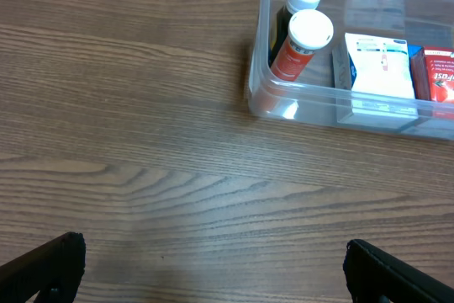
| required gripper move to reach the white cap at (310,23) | Right: 7.4 cm, up: 6.9 cm, forward: 15.8 cm |
